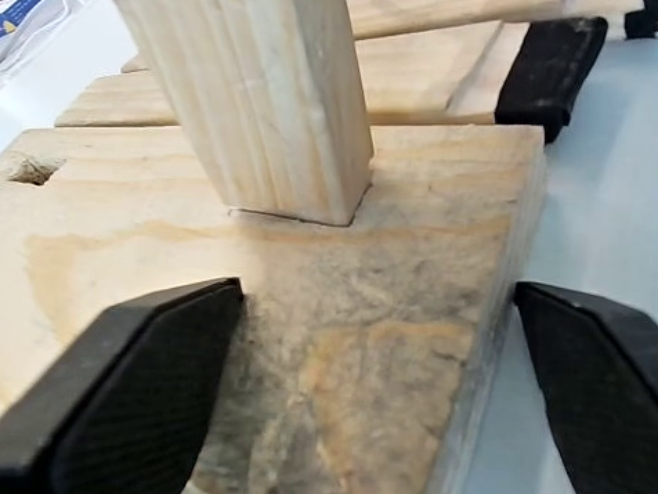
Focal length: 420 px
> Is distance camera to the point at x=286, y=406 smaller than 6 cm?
No.
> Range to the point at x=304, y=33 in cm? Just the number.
7.8
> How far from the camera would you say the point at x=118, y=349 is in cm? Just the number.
6.4
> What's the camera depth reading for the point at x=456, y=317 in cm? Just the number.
7.8
